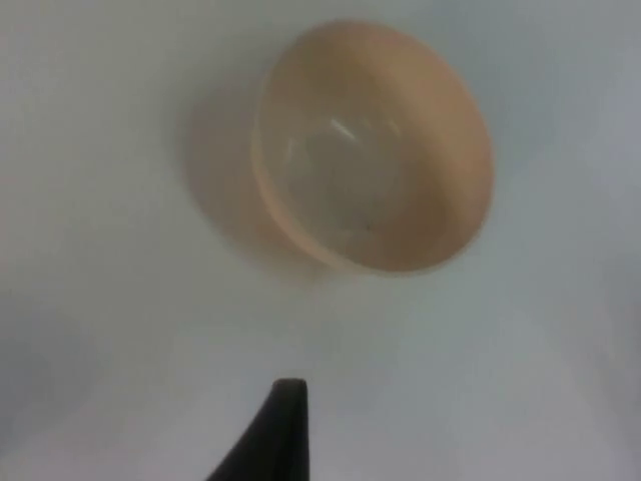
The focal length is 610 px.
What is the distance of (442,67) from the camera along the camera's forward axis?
361 mm

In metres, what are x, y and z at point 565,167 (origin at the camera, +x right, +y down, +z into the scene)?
(0.187, -0.065, 0.481)

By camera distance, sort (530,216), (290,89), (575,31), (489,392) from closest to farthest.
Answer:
1. (290,89)
2. (489,392)
3. (530,216)
4. (575,31)

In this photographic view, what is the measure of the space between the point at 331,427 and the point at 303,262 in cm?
9.8

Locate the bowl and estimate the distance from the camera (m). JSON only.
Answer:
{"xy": [377, 150], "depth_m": 0.408}

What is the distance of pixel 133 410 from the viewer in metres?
0.314

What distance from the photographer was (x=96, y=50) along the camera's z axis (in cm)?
35.3

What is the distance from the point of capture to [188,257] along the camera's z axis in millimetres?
345

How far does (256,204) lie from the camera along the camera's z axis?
0.369m

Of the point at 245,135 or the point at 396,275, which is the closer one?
the point at 396,275

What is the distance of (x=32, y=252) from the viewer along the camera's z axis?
0.313 metres

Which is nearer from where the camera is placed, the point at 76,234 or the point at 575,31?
the point at 76,234

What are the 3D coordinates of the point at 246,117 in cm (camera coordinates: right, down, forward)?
(-4.8, -8.3, 38.0)

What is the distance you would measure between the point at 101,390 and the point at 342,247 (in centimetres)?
15.9

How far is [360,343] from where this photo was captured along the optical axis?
37.5 centimetres

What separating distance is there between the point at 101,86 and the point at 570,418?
36.8 cm

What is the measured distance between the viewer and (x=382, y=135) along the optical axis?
404 millimetres
